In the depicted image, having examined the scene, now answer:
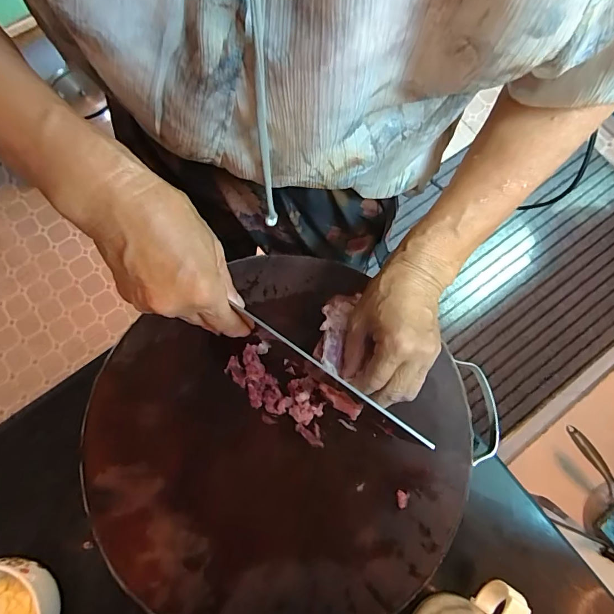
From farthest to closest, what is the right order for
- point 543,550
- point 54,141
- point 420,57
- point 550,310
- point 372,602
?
point 550,310 → point 543,550 → point 372,602 → point 54,141 → point 420,57

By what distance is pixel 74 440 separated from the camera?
1.468ft

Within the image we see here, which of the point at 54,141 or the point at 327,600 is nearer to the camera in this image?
the point at 54,141

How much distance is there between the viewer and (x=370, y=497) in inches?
14.15

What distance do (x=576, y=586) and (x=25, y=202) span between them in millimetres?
1713

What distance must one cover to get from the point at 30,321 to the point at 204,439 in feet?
3.883

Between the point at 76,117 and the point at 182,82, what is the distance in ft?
0.229

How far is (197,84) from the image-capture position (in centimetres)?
21.5

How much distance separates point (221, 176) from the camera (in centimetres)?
37.4

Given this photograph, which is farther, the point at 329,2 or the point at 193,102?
the point at 193,102

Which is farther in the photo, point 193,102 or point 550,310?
point 550,310

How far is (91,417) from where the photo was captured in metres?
0.390

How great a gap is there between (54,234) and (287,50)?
144.9 centimetres

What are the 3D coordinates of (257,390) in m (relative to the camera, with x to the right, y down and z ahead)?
(-0.048, 0.082, 0.384)

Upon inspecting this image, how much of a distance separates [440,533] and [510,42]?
14.25 inches

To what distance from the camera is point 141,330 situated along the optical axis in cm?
41.1

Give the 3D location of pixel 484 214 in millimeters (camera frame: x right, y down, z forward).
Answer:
(145, -75, 325)

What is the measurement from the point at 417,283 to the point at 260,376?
0.172 meters

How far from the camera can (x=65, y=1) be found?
0.188 metres

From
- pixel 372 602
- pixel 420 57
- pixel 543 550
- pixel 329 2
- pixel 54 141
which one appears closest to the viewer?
pixel 329 2

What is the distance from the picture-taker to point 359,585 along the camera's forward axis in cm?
33.8

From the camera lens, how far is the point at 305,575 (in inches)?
13.30

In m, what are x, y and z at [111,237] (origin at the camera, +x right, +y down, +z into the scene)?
(-0.120, -0.042, 0.251)
